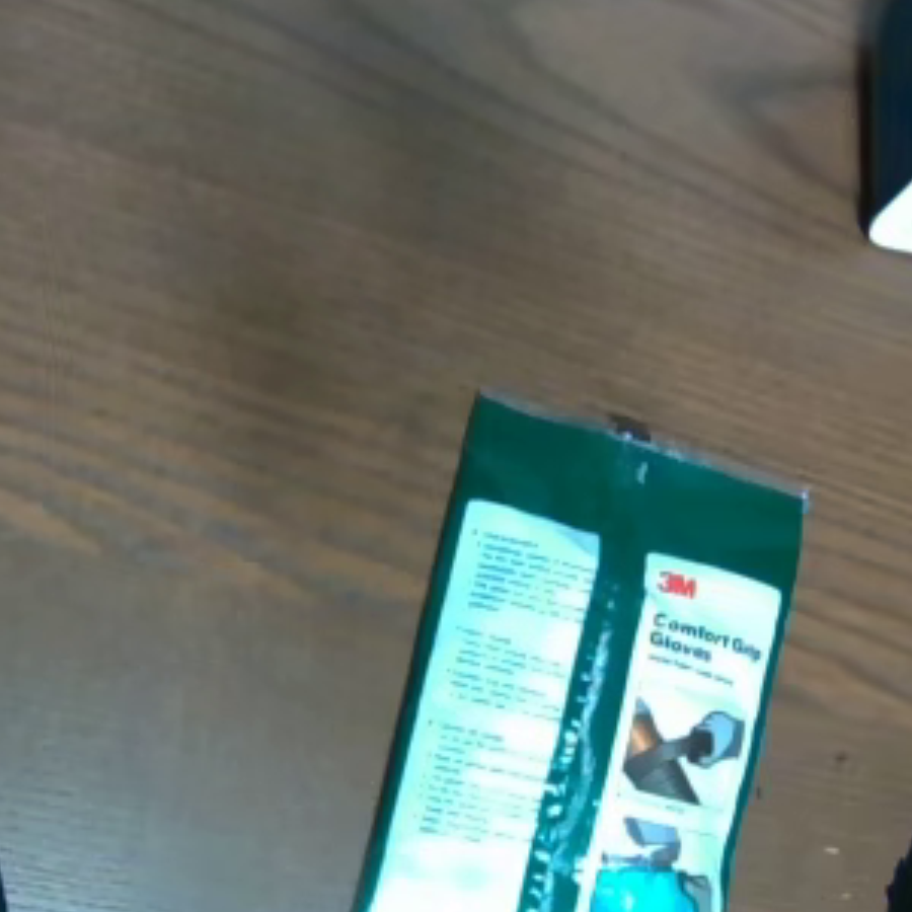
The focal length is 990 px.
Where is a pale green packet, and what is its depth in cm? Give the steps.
Pixel: (570, 779)
Edge pixels: (400, 733), (738, 813)
Size in the image = sqrt((738 - 400)^2 + (813 - 733)^2) = 347 px
Actual size: about 12.8 cm
Distance from the camera = focal length * actual size / size in the image = 990 * 12.8 / 347 = 36.5 cm
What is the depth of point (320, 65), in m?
0.381
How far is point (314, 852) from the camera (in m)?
0.338
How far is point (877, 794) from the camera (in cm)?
38.9
